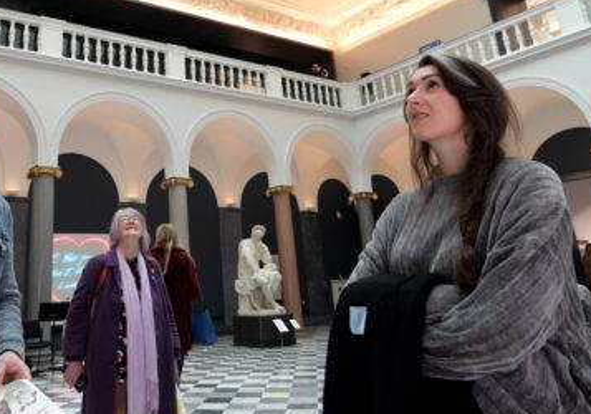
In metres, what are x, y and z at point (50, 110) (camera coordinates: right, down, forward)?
(-4.53, -1.76, 9.98)

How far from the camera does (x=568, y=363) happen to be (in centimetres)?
142

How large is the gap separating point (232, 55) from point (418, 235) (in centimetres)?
1577

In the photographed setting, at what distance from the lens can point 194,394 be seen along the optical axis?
724 centimetres

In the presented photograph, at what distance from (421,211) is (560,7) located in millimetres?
12154

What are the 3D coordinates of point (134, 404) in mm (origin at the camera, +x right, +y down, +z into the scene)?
(-894, 1052, 3264)

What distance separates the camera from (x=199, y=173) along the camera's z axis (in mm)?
15138

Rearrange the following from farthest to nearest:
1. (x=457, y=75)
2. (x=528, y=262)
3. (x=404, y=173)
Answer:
(x=404, y=173), (x=457, y=75), (x=528, y=262)

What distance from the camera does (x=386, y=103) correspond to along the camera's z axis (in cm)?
1435

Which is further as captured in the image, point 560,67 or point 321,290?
point 321,290

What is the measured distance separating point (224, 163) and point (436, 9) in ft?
24.0

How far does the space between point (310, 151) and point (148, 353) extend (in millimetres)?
13940

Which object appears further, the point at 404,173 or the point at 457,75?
the point at 404,173

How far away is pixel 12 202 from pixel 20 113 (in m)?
2.38

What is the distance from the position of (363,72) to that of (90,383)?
1616 centimetres

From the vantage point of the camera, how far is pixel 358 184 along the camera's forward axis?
1515 cm

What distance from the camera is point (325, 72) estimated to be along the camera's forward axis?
58.5ft

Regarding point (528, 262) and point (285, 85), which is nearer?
point (528, 262)

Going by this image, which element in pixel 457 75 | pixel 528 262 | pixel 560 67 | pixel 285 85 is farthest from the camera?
pixel 285 85

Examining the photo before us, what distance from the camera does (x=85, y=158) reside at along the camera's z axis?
1302 cm

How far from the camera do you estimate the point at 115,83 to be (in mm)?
10965

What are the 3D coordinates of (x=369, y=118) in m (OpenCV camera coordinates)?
(1.80, -2.32, 15.02)

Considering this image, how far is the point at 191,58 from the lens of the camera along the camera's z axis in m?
12.7
